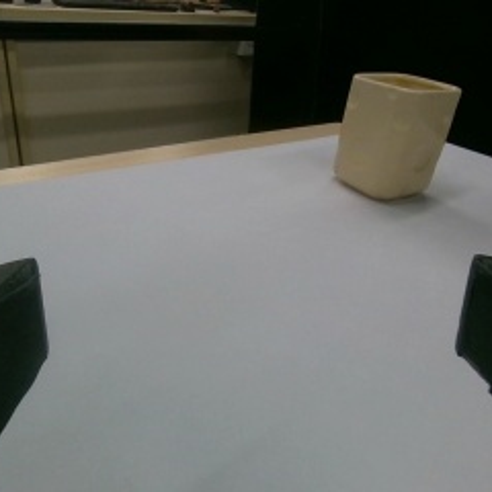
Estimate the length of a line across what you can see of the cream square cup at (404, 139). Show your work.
True size: about 9.5 cm
Edges: (343, 124), (441, 148)
Size in the image = sqrt((441 - 343)^2 + (148 - 124)^2) = 101 px
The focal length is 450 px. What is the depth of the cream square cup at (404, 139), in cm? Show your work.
Depth = focal length * true size / size in the image = 450 * 9.5 / 101 = 42.3 cm
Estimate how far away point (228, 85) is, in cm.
179.8
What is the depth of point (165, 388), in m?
0.222
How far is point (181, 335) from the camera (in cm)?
25.6
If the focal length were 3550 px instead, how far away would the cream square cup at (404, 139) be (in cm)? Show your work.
Depth = focal length * true size / size in the image = 3550 * 9.5 / 101 = 333.9 cm
